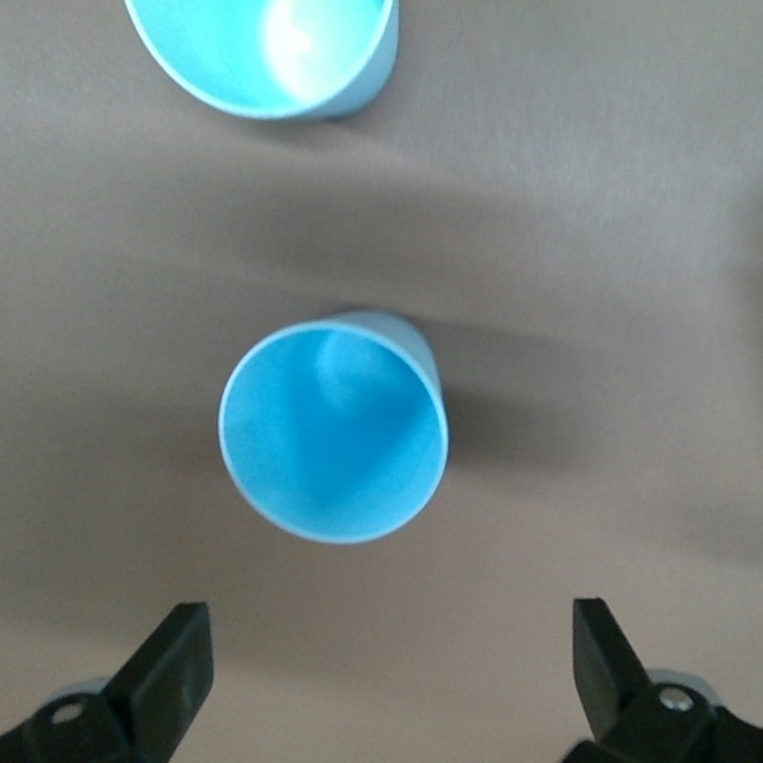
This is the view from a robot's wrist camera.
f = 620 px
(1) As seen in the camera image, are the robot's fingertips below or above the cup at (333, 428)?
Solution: Below.
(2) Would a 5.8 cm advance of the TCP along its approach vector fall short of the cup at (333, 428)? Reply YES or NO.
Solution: YES.
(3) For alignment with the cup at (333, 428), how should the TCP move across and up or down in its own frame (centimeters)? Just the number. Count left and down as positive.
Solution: [3.3, -2.7]
